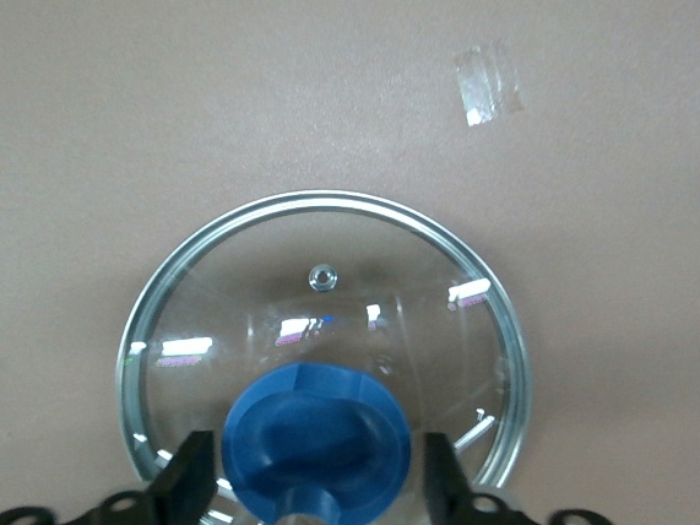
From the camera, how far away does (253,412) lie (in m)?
0.16

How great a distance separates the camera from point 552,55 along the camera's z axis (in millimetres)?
189

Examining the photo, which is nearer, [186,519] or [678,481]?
[186,519]

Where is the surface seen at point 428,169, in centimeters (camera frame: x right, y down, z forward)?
(3.2, -3.7, 19.3)

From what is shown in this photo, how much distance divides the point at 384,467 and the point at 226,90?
15.4 cm

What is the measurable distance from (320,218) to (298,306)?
1.46 inches

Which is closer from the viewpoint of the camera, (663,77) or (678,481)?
(663,77)

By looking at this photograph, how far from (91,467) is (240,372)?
0.267 ft

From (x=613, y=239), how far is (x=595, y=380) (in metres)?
0.06

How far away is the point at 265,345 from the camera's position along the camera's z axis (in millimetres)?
199

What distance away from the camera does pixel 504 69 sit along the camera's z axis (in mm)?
189

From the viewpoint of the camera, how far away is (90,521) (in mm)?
106

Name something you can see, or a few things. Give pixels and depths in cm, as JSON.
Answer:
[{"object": "blue knob", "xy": [318, 444], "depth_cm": 16.2}]

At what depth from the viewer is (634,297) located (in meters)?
0.20

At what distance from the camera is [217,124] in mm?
190

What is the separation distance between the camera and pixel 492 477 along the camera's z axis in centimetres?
20.7

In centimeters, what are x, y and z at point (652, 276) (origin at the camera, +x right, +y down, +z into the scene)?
(12.8, 0.6, 20.0)

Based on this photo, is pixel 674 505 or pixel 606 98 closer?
pixel 606 98
